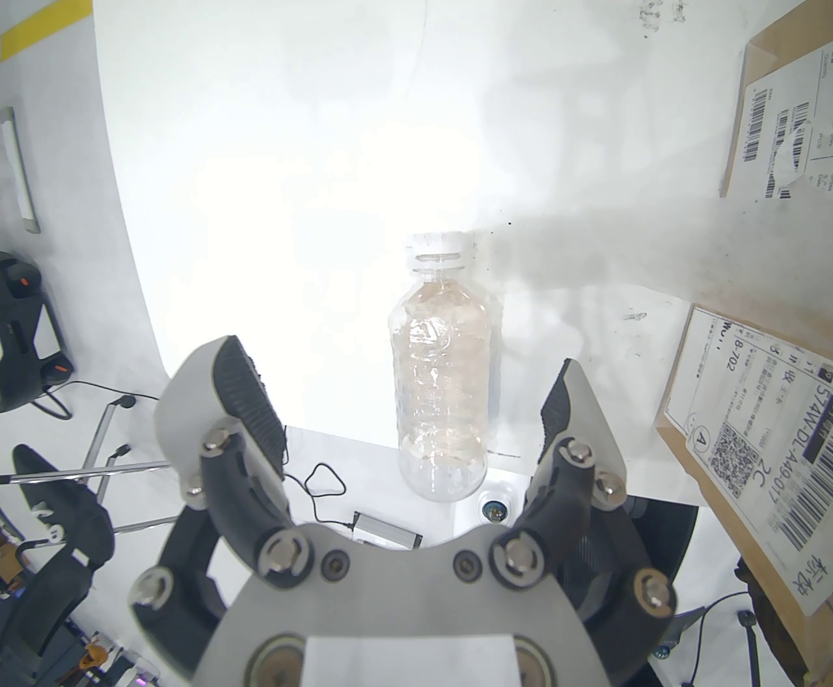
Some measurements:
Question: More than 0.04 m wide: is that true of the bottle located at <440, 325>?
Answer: Yes.

